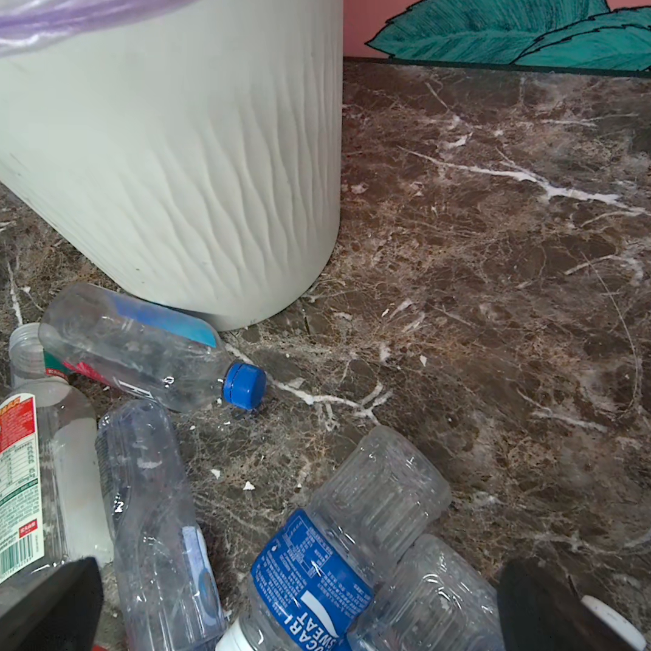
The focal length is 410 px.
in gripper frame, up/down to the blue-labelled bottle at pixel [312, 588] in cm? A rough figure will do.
12 down
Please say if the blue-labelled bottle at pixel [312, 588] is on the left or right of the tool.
right
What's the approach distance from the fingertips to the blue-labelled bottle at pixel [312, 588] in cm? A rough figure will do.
8
